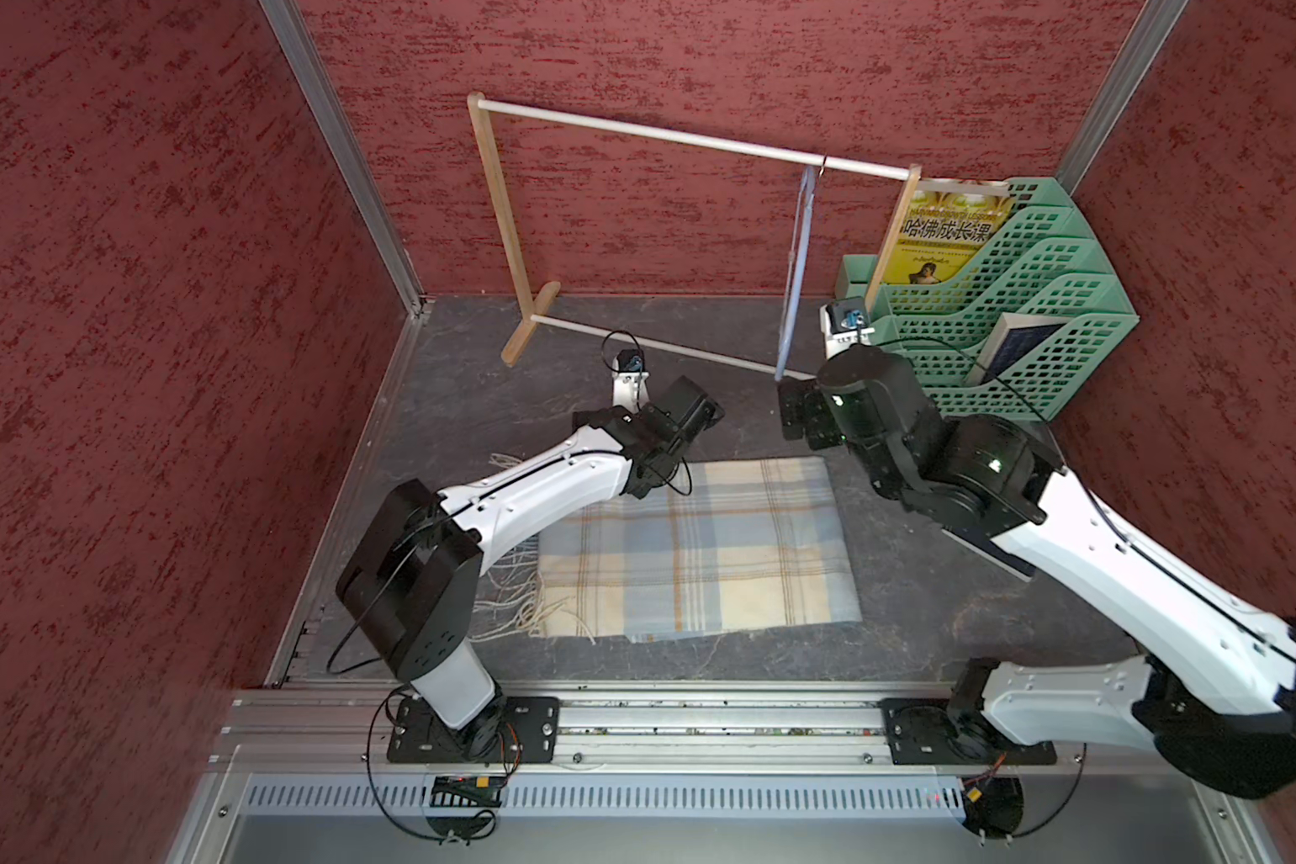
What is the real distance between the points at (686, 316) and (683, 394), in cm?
53.1
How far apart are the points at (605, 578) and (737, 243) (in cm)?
64.5
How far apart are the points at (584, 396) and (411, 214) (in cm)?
46.4
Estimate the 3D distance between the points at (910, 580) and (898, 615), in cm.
5.6
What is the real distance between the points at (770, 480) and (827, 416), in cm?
39.0
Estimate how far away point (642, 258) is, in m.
1.19
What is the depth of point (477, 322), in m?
1.20
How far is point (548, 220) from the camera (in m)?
1.13
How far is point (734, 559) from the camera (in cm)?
87.8
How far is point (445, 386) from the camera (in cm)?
110.0
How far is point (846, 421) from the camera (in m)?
0.48
